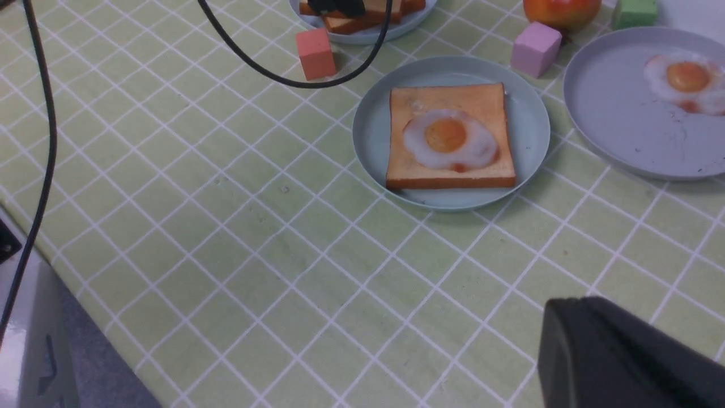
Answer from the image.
Between pixel (524, 242) and pixel (651, 64), the object deeper in the scene is pixel (651, 64).
Between pixel (563, 364) and pixel (562, 89), the nearer to the camera turns out to be pixel (563, 364).
The camera sees pixel (369, 102) at a depth of 523 millimeters.
